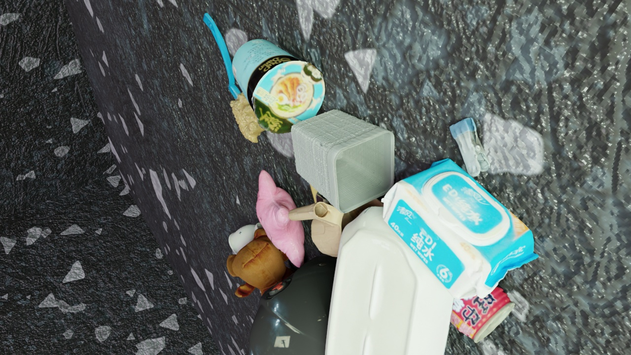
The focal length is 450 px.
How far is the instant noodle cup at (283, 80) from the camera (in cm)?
65.0
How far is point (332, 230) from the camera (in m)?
0.60
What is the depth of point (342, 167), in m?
0.54
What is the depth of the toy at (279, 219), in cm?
86.7
